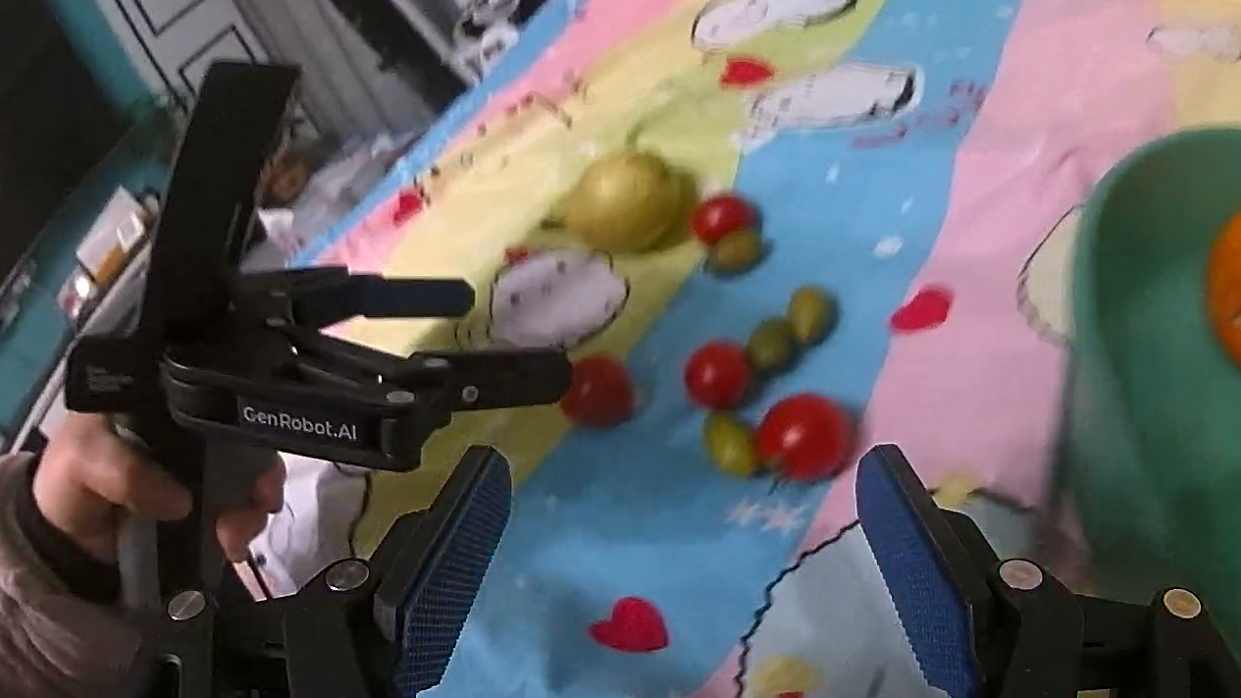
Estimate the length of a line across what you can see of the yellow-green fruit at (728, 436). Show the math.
Real size ≈ 2.5 cm
Endpoints: (724, 412), (735, 476)
Apparent size = √((735 - 724)² + (476 - 412)²) = 65 px
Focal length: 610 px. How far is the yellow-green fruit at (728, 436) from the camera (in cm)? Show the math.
Distance = focal length × real size / apparent size = 610 × 2.5 / 65 = 23.5 cm
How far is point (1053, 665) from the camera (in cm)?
5.3
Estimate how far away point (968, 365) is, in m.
0.196
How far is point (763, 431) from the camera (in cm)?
20.7
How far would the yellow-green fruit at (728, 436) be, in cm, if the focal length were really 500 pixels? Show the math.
Distance = focal length × real size / apparent size = 500 × 2.5 / 65 = 19.2 cm
